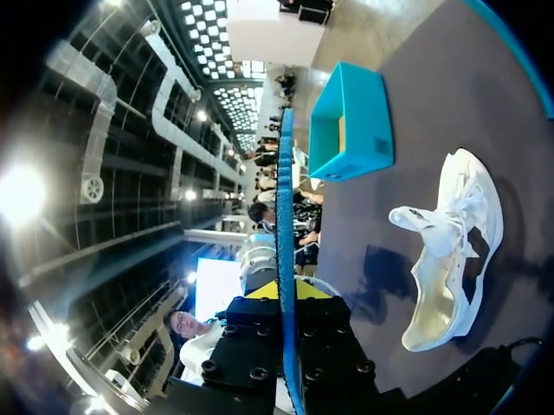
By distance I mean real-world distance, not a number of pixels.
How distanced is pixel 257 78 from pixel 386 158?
7.61 metres

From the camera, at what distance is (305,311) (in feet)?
0.23

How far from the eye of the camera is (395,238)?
0.38 meters

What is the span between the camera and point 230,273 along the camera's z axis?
6.035 ft

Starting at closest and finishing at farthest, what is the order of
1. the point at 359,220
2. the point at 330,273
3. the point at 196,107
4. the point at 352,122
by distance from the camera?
the point at 352,122 < the point at 359,220 < the point at 330,273 < the point at 196,107

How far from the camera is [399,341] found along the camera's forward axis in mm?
280

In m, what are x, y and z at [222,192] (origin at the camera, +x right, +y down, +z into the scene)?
(-2.868, -0.872, 7.470)

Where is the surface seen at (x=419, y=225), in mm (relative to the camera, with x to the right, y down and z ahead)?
(117, 11, 134)

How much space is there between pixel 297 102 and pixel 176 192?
5.41m

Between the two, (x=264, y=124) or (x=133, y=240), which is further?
(x=264, y=124)

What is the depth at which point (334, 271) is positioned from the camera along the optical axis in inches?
29.30

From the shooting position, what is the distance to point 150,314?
12.775ft

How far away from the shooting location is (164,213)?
5166 mm

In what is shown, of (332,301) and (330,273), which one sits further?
(330,273)

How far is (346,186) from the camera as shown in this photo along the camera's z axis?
681mm

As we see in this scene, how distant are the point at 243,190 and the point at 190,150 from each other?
2783 millimetres

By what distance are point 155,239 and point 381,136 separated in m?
6.42

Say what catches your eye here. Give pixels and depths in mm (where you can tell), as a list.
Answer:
- insole [284, 216]: 82 mm
- shoe [449, 252]
